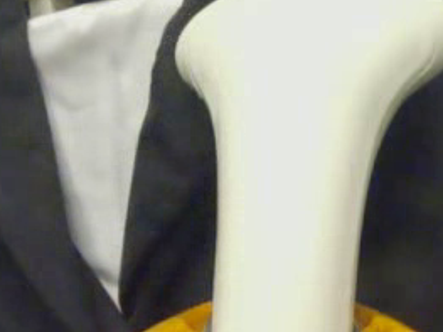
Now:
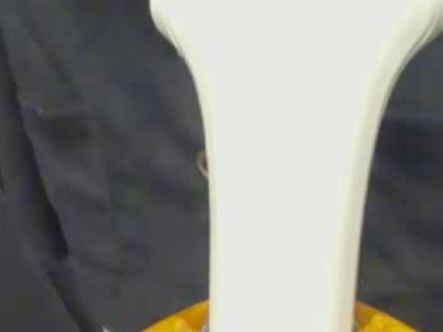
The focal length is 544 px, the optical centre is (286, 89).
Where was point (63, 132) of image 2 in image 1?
out of view
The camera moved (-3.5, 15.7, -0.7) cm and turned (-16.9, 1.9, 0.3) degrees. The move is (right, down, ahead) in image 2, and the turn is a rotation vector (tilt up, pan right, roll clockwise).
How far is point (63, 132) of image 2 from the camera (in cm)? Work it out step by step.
Same point in image 1: out of view, so can't triangulate
Depth ≈ 35.1 cm
